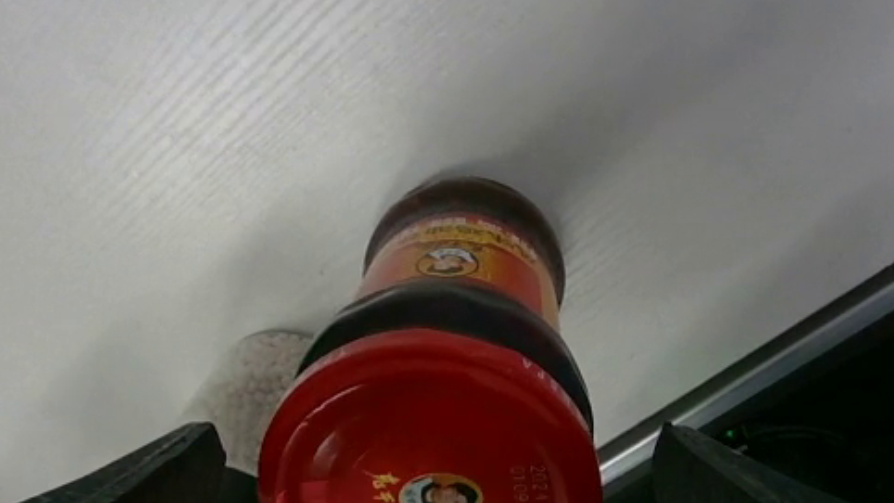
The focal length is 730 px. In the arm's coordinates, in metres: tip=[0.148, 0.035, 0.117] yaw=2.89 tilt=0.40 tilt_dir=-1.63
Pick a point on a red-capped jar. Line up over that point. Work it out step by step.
Red-capped jar: at (429, 476)
Spot straight below the gripper: (433, 441)
Gap right in the image ≈ 0.001 m
Gap up in the image ≈ 0.002 m
Image right, in the arm's axes = (cos(yaw), sin(yaw)) = (cos(2.89), sin(2.89)) = (-0.969, 0.249)
Image up, in the arm's axes = (-sin(yaw), cos(yaw)) = (-0.249, -0.969)
Move = gap right * image right + gap up * image up = 0.001 * (-0.969, 0.249) + 0.002 * (-0.249, -0.969) = (-0.001, -0.002) m
Goal = tip + move = (0.148, 0.035) + (-0.001, -0.002) = (0.147, 0.033) m
Length of the move = sqrt((-0.001)^2 + (-0.002)^2) = 0.002 m
Lined up before the move (within 0.02 m)? 0.002 < 0.02, so yes
